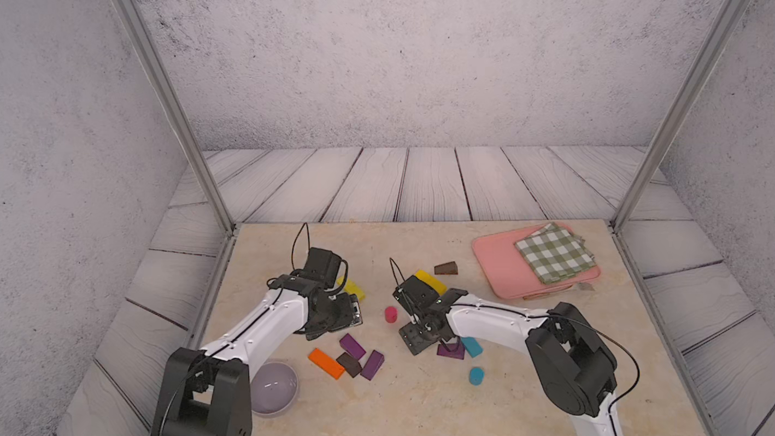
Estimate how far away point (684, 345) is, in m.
1.00
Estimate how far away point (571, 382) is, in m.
0.53
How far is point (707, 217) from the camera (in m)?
0.92
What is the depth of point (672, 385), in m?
0.91
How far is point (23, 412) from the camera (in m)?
0.59
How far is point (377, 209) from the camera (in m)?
1.24
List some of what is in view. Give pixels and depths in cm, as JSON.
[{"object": "purple rectangular block", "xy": [374, 363], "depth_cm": 93.6}, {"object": "purple triangular block", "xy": [350, 345], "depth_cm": 97.3}, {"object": "orange rectangular block", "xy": [317, 356], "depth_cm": 96.0}, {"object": "pink plastic tray", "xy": [530, 263], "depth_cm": 112.5}, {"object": "green white checkered cloth", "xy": [556, 254], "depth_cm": 113.9}, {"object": "dark brown triangular block", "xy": [450, 269], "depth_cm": 112.3}]
